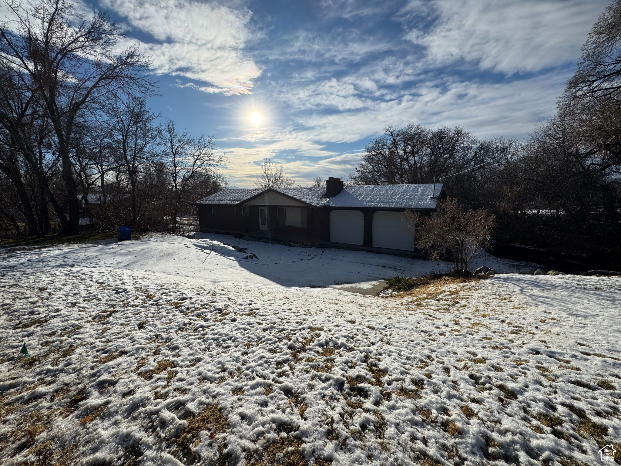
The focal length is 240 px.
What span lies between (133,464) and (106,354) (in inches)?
86.8

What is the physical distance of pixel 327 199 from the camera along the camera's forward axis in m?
18.0

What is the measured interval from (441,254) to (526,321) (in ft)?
32.2

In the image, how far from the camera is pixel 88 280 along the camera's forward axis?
6582 mm

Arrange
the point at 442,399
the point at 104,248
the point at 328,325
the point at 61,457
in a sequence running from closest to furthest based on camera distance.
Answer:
the point at 61,457, the point at 442,399, the point at 328,325, the point at 104,248

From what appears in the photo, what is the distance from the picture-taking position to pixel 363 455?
7.34 ft

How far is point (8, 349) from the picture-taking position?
3814 mm

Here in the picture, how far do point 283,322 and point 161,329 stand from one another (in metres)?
2.22

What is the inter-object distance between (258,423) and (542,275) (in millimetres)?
10089

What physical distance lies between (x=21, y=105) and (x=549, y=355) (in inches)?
946

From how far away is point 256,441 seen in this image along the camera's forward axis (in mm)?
2396

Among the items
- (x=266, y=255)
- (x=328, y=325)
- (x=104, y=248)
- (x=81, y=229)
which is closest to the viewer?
(x=328, y=325)

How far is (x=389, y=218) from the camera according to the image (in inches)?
596

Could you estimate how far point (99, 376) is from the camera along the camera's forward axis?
10.7ft

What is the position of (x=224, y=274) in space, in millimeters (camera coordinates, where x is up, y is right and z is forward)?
(-1640, -3394, 9680)

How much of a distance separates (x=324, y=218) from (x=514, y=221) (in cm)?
1833

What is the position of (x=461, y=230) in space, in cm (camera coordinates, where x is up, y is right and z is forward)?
(11, 561, 905)

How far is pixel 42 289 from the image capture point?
19.1 feet

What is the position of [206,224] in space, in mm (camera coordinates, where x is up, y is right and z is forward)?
(835, -9725, 22812)

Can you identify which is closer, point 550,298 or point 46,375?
point 46,375

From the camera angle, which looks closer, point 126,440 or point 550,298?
point 126,440

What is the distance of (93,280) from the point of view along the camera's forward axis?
6598 millimetres
